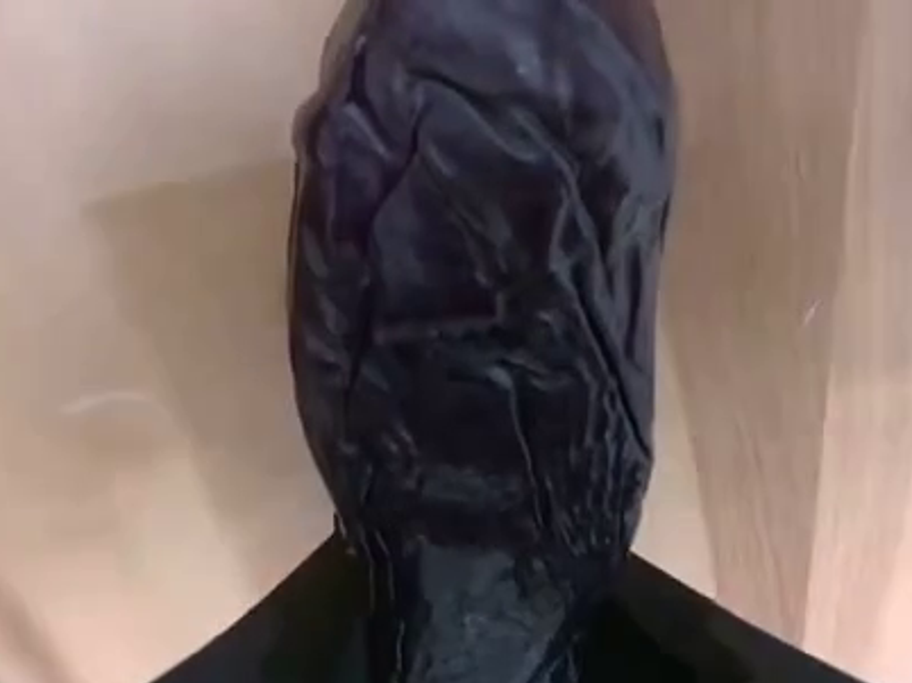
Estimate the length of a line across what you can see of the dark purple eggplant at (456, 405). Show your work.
Physical size ~ 3.6 cm
Edge pixels: (299, 400), (652, 412)
Size in the image = sqrt((652 - 299)**2 + (412 - 400)**2) = 353 px
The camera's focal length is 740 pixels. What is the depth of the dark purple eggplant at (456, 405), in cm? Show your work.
Depth = focal length * physical size / size in the image = 740 * 3.6 / 353 = 7.5 cm
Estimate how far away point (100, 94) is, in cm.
8.7
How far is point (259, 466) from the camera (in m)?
0.115
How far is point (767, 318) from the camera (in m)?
0.098
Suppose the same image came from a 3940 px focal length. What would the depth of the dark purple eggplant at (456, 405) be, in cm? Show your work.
Depth = focal length * physical size / size in the image = 3940 * 3.6 / 353 = 40.2 cm
